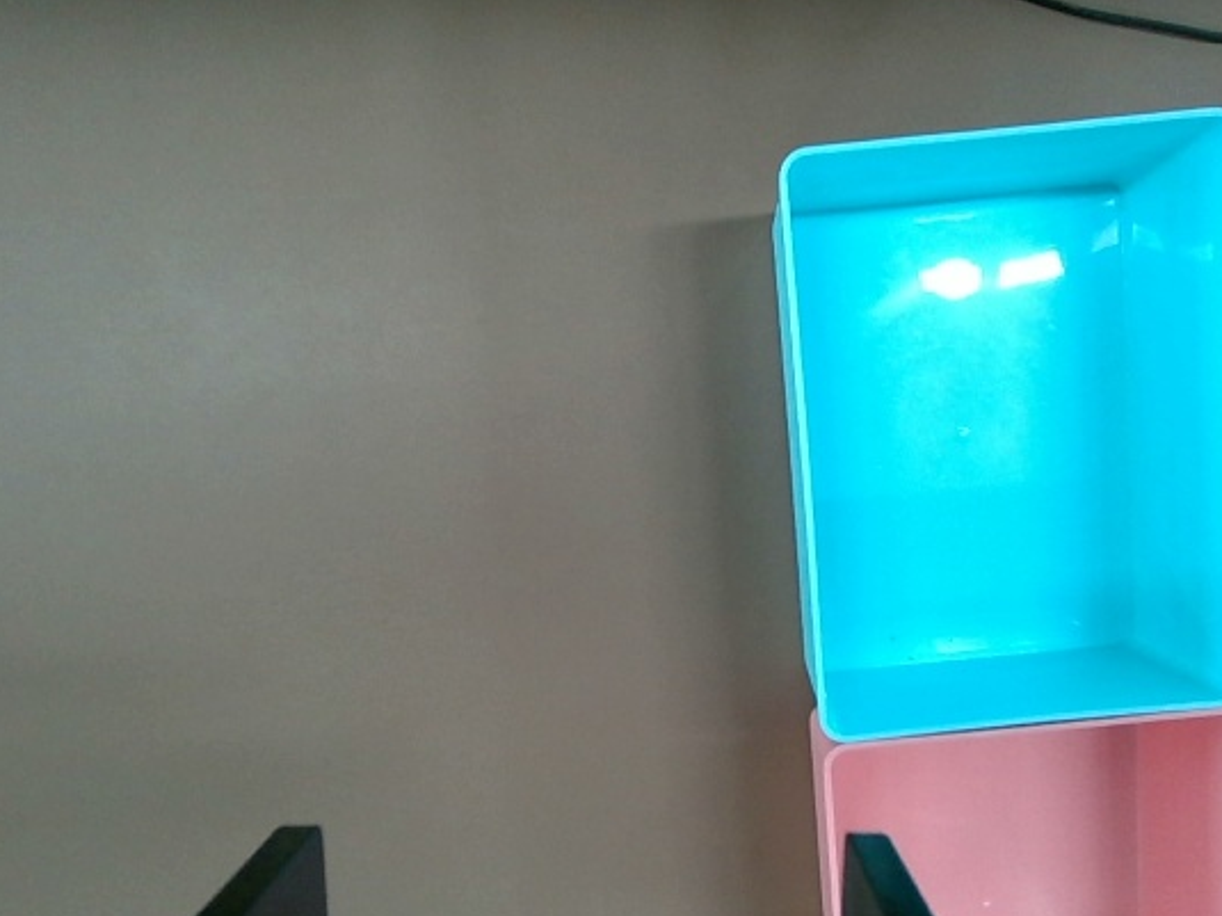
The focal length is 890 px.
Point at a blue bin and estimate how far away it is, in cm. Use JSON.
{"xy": [1017, 327], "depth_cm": 56.4}
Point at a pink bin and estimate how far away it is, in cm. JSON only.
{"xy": [1083, 846], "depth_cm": 59.6}
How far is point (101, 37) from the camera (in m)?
0.54
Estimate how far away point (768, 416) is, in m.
0.57
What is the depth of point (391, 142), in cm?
54.7
